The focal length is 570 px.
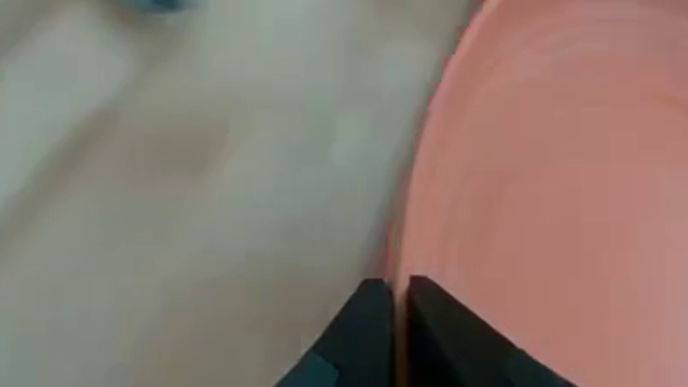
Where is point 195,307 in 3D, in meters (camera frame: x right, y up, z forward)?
(-0.063, -0.048, 0.235)

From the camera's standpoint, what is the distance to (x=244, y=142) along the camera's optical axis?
0.280 metres

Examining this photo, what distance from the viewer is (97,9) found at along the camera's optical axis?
0.879 ft

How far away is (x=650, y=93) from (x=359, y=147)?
167mm

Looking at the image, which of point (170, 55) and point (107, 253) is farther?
point (170, 55)

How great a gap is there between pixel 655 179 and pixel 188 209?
0.596ft

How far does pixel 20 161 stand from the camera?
0.223m

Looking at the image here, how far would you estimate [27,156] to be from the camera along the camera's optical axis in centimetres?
22.5

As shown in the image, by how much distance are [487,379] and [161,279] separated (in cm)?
19.1

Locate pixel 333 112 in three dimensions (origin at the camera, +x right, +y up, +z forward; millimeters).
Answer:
(-6, 45, 318)

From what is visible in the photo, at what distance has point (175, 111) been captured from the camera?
0.267 metres

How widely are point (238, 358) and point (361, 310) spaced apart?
0.163 meters

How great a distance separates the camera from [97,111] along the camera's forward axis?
0.812 feet

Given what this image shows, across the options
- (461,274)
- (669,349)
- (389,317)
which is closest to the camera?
(389,317)

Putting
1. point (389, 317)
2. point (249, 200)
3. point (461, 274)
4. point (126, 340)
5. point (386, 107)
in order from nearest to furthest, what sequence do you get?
point (389, 317)
point (461, 274)
point (126, 340)
point (249, 200)
point (386, 107)

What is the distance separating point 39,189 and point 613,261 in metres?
0.208

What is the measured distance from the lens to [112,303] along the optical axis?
0.219 m

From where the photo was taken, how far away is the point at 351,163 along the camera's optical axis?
1.016 ft

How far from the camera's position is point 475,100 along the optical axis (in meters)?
0.148

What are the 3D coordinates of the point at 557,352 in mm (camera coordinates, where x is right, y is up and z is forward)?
(55, -41, 146)

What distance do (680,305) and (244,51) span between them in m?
0.232

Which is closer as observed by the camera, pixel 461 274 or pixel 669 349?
pixel 461 274

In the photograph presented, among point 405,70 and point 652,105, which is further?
point 405,70
